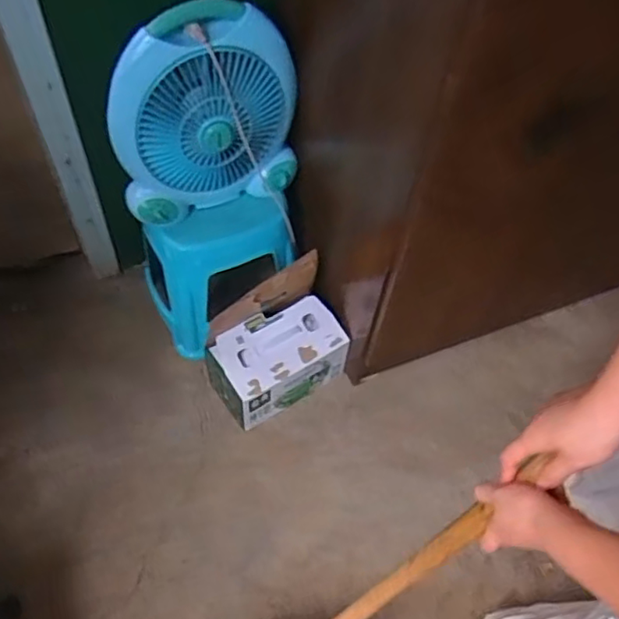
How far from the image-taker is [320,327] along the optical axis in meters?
1.326

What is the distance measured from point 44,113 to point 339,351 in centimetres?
75.6

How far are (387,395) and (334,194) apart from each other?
1.564 ft

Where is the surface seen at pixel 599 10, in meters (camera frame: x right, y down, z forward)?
(0.329, -0.328, 0.785)

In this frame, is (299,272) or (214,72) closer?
(214,72)

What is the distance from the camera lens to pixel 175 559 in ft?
3.780

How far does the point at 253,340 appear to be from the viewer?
4.202ft

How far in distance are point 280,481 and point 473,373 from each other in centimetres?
54.6

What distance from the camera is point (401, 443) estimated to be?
134.4 cm

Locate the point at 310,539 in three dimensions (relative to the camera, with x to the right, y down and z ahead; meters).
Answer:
(0.001, 0.497, 1.201)

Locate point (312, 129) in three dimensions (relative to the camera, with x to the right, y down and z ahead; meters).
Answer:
(-0.001, -0.327, 1.227)

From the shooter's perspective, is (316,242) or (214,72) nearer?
(214,72)

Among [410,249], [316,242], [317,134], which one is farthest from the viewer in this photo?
[316,242]

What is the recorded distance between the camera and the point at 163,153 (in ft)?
3.692

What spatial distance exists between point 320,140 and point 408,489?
73.4cm

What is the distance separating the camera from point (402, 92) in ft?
3.211

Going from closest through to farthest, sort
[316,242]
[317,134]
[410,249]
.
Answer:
[410,249] → [317,134] → [316,242]

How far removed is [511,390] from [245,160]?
806 millimetres

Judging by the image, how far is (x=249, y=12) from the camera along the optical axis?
3.435 ft

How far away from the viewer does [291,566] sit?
1165mm

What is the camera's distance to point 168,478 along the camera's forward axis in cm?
123.8

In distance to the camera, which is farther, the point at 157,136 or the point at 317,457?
the point at 317,457

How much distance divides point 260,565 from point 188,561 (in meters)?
0.153
